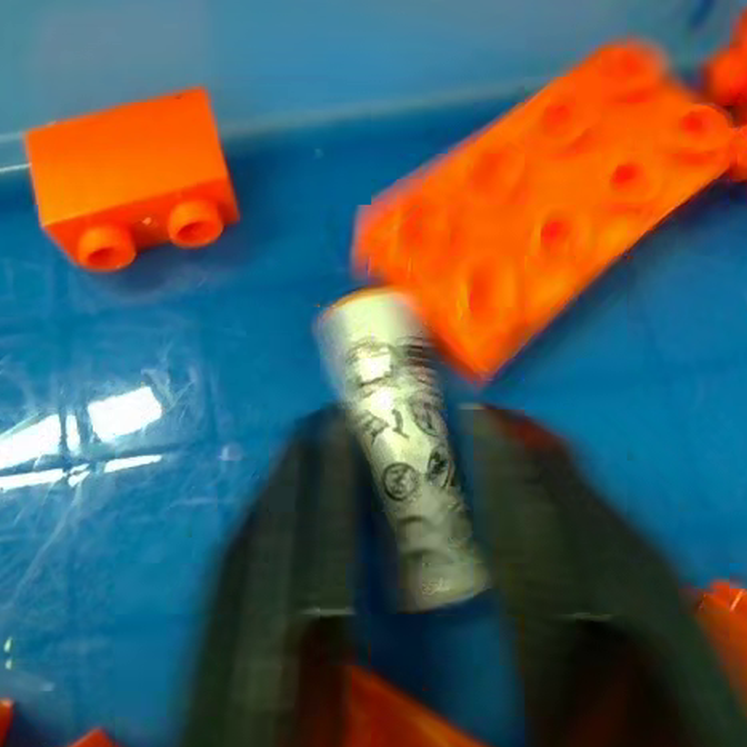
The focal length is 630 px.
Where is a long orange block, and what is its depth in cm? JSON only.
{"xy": [499, 231], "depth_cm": 10.3}
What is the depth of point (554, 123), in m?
0.106
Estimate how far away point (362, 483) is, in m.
0.097
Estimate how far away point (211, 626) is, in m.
0.065
